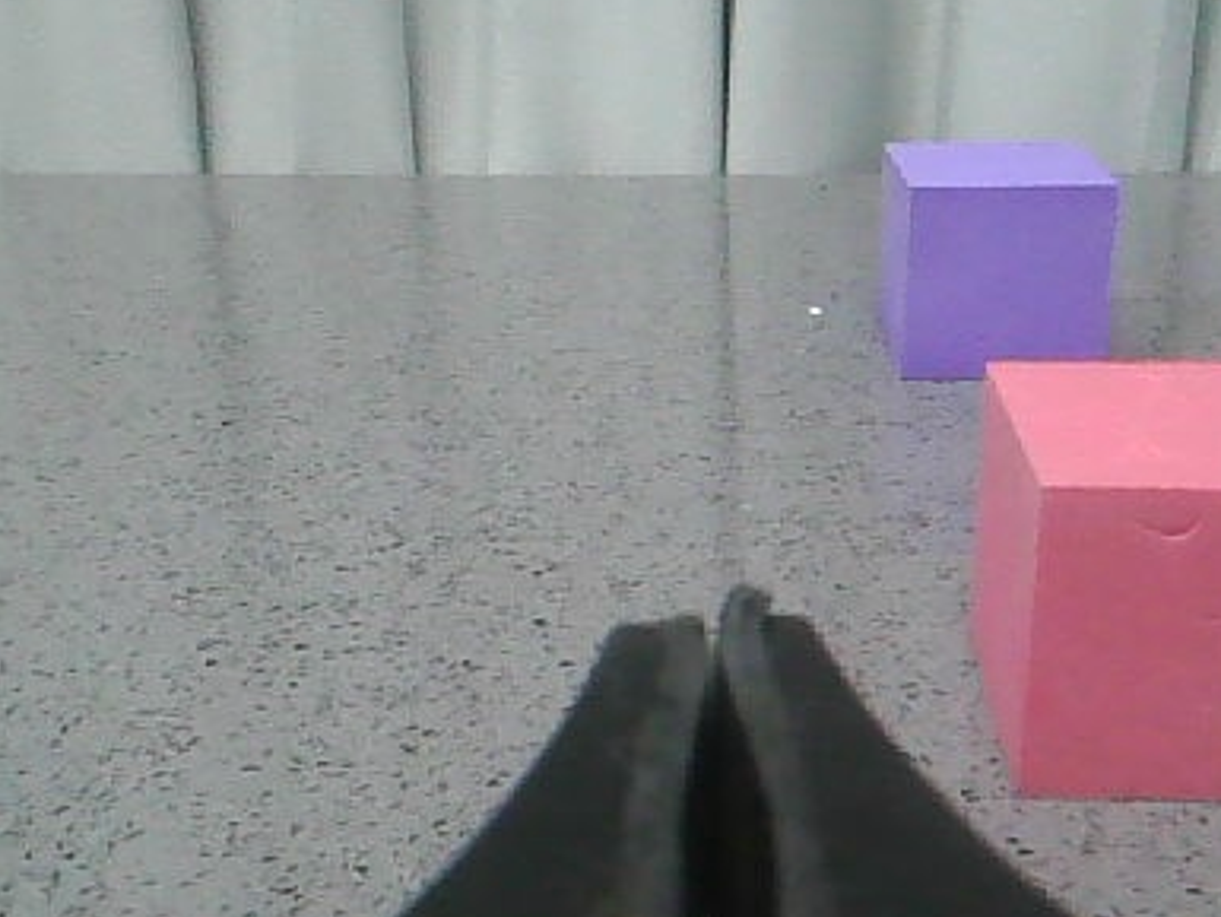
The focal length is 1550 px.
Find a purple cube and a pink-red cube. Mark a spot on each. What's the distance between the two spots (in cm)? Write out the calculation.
Purple cube: at (997, 255), depth ≈ 45.0 cm
Pink-red cube: at (1187, 566), depth ≈ 25.3 cm
Difference across the image ≈ 6.4 cm
Depth difference = 45.0 - 25.3 = 19.7 cm
Straight-line distance = √(difference across the image² + depth difference²) = √(6.4² + 19.7²) = 20.7 cm
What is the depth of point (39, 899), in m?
0.247
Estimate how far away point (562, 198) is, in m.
0.681
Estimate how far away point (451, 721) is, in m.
0.293
